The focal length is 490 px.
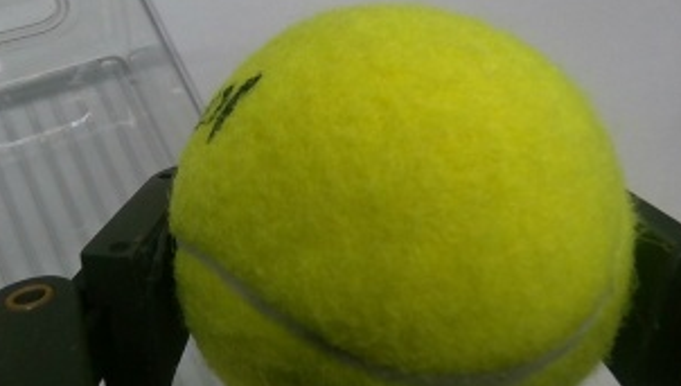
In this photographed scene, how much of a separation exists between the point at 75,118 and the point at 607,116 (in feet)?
0.986

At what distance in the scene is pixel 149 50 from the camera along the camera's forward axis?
23.9 cm

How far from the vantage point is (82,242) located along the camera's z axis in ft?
0.660

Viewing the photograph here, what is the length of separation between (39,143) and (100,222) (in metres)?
0.047

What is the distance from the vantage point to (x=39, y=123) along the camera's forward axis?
0.213 metres

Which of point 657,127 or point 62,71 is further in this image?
point 657,127

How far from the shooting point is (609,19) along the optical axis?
1.120 feet

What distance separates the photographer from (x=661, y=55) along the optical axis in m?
0.343

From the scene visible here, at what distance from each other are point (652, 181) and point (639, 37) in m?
0.112

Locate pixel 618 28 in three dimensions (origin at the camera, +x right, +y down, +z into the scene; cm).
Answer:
(19.1, -11.3, 34.0)

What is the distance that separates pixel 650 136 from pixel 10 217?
35.4cm

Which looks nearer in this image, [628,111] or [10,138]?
[10,138]

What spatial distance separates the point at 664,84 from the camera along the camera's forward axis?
13.12 inches

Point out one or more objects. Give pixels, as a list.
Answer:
- yellow tennis ball (398, 224)

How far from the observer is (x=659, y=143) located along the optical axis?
1.025 feet

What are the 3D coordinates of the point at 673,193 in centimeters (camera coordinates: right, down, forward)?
(20.0, 0.0, 30.0)

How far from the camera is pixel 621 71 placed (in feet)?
1.070

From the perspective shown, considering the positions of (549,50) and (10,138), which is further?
(549,50)
